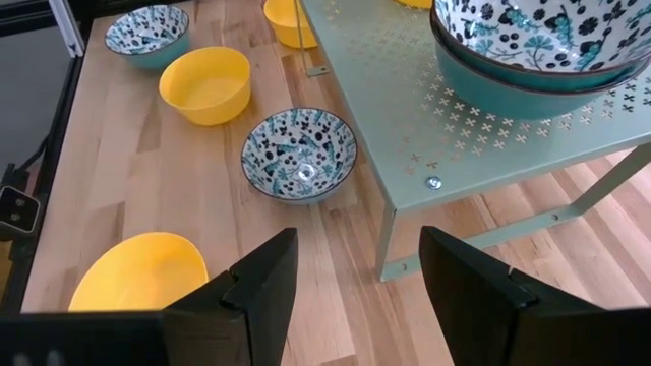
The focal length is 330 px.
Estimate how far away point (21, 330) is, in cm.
3.5
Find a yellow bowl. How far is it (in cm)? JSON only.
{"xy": [204, 85], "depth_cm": 47.6}
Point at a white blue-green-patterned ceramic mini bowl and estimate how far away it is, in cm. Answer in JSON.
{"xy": [148, 36], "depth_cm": 52.5}
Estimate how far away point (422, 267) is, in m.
0.102
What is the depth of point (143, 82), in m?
0.500
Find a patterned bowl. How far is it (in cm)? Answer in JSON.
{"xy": [552, 45], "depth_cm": 22.0}
